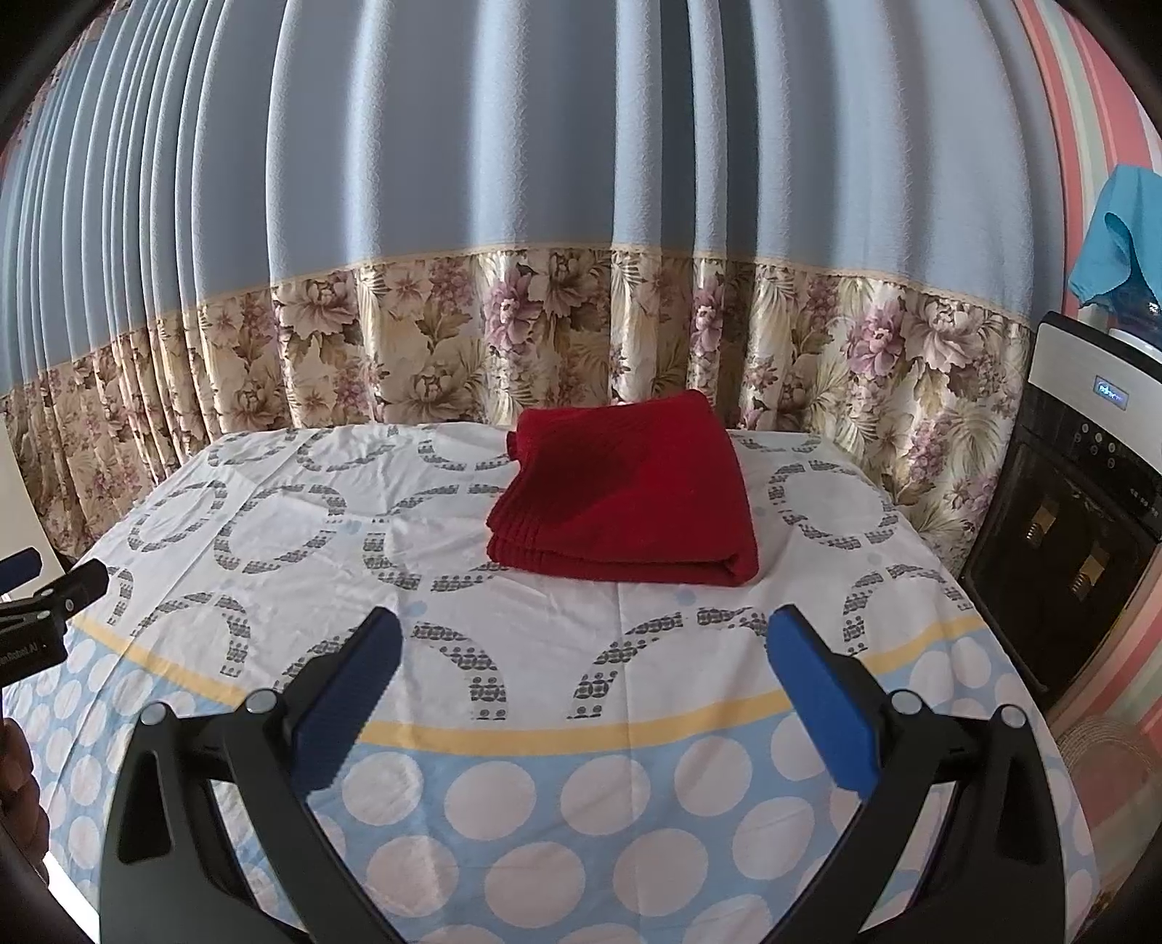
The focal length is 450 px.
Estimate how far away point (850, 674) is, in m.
0.07
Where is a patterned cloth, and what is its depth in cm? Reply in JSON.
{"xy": [553, 734], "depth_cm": 22.8}
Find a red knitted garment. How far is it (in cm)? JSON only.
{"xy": [625, 494], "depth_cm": 34.9}
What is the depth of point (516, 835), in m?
0.17
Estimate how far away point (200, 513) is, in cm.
41.1
